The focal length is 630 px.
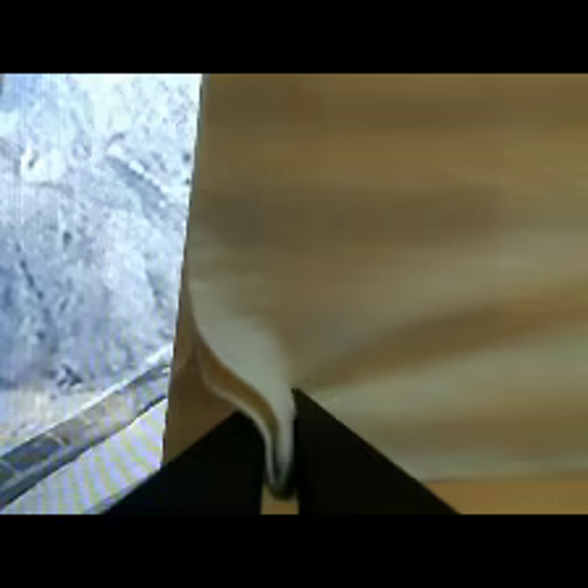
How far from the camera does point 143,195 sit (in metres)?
0.20

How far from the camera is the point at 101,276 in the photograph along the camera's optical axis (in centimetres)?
20.9

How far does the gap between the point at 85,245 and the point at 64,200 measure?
0.02 metres

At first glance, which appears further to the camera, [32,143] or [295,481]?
[32,143]

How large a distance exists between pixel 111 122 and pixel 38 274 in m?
0.06

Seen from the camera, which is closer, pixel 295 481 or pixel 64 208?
pixel 295 481

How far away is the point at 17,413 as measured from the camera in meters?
0.22

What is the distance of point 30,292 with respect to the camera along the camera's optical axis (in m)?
0.21

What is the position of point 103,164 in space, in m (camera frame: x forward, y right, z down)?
(0.200, -0.054, -0.044)

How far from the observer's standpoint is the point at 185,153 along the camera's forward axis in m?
0.20

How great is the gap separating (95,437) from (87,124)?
10.8 centimetres

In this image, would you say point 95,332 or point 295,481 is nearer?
point 295,481

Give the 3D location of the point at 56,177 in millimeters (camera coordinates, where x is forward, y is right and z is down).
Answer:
(199, -69, -40)

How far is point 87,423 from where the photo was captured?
8.80 inches

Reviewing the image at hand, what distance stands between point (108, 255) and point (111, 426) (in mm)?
62

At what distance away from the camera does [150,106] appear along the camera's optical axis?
0.20 metres

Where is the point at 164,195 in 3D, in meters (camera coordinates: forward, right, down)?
(0.205, -0.036, -0.035)

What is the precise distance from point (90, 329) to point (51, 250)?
0.03 meters

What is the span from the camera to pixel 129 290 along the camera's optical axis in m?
0.21

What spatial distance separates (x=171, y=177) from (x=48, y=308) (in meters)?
0.06

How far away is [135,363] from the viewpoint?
0.22 metres
